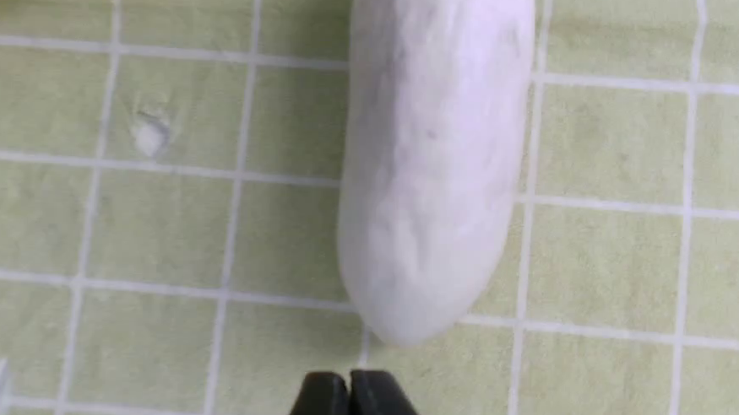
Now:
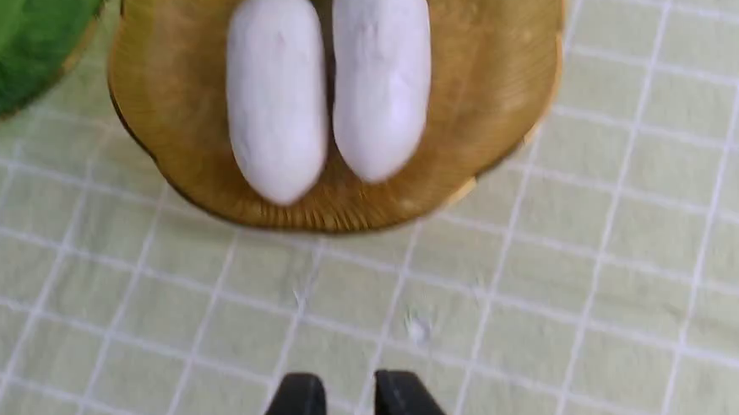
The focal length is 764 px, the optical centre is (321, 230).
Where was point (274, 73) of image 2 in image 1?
out of view
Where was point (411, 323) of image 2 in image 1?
[139, 128]
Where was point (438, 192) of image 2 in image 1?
out of view
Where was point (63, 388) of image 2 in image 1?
out of view
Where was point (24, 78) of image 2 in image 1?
out of view
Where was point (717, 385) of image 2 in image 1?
[603, 119]
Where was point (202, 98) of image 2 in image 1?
out of view
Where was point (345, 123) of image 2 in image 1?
out of view
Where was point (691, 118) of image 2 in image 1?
out of view
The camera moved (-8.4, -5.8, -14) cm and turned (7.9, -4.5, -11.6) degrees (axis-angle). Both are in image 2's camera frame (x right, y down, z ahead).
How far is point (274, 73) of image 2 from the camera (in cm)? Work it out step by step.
In image 1: out of view, so can't triangulate
Depth by eye ≈ 39.5 cm
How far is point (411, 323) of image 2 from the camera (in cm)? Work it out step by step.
In image 1: (139, 128)
Lens distortion: small
Corrected for the turn = (139, 128) rotated by (-7.9, 4.5, 11.6) degrees = (216, 206)
Parallax in x = 216 - 411 = -195 px
Pixels from centre = 216 - 321 = -105 px
Depth = (focal length · move right - pixels from centre · move ahead) / parallax = (764 · (-8.4) - (-105) · (-14)) / (-195) = (-6417.6 - 1470) / (-195) = -7887.6 / (-195) = 40.4 cm
